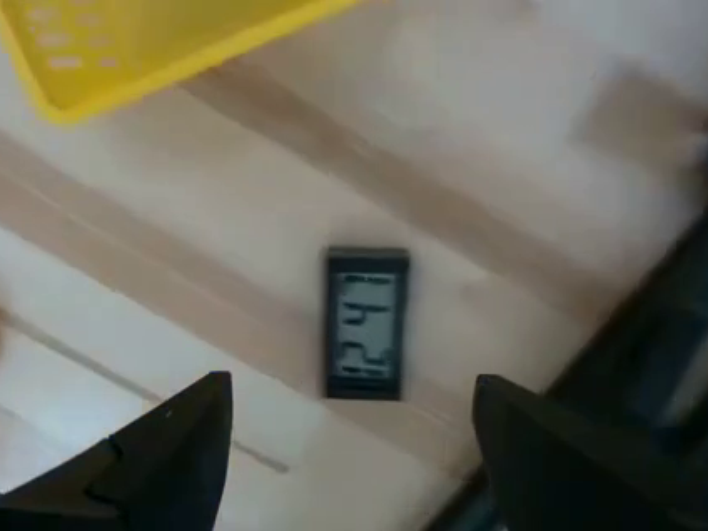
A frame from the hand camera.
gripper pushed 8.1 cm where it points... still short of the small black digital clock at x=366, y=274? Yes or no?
yes
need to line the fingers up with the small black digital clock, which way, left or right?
right
